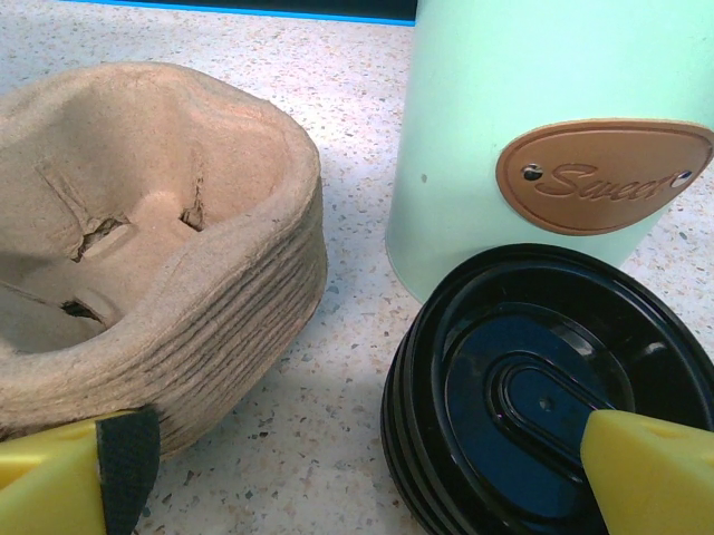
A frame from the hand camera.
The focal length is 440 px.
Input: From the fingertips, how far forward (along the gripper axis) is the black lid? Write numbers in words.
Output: forty-five millimetres
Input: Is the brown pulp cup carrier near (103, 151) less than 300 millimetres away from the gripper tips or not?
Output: yes
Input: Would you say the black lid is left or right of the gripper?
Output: right
